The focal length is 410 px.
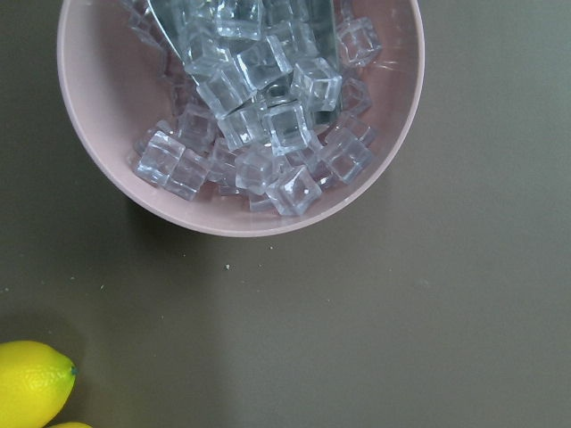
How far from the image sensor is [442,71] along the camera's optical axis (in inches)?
12.86

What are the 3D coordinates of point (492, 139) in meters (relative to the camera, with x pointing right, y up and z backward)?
(0.165, 0.059, -0.331)

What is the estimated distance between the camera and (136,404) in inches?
12.96

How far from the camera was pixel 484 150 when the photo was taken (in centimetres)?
33.1

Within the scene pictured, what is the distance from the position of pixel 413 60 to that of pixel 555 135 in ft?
0.574

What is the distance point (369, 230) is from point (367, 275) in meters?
0.037

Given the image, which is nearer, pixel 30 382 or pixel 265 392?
pixel 30 382

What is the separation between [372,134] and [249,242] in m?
0.130

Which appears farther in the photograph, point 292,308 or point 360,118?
point 292,308

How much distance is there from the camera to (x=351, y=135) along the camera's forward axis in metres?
0.253

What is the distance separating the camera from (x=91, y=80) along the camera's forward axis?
0.243 metres

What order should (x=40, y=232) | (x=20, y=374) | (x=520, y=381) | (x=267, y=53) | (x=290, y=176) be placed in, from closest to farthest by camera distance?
(x=267, y=53)
(x=290, y=176)
(x=20, y=374)
(x=40, y=232)
(x=520, y=381)

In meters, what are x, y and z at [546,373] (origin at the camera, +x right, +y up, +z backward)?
(0.216, -0.134, -0.342)

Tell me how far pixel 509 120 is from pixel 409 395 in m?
0.237

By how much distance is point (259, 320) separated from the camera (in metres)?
0.330

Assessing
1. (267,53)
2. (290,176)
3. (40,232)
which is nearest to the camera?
(267,53)

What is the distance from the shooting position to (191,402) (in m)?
0.331

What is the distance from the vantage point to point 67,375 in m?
0.291

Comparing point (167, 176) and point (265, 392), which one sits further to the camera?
point (265, 392)

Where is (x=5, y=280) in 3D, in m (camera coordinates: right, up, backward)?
(-0.219, -0.053, -0.321)

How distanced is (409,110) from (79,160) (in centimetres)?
24.5

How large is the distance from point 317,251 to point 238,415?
0.483 feet

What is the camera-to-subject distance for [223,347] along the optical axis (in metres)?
0.330
